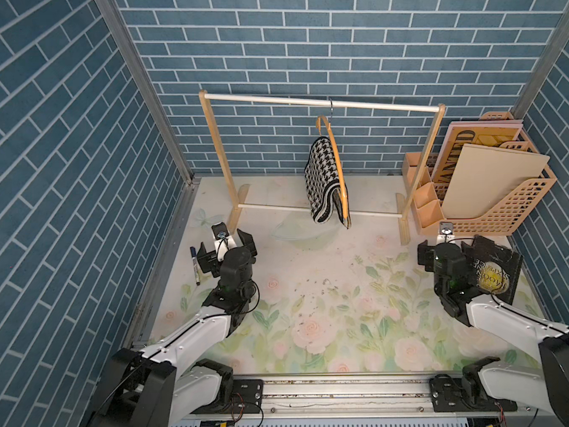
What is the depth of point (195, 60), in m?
0.919
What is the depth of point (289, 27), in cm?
84.4
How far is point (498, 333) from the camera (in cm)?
56.4
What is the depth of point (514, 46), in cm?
89.2
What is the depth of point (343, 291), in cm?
93.1
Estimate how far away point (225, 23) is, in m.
0.838
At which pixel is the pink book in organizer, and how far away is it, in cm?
(459, 134), 97.3 cm
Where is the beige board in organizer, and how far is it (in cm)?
(485, 172), 92.8 cm
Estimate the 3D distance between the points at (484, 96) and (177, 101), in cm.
100.2
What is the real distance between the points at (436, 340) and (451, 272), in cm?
28.0
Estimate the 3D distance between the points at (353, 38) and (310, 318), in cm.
79.4
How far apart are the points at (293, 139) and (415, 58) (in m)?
0.488
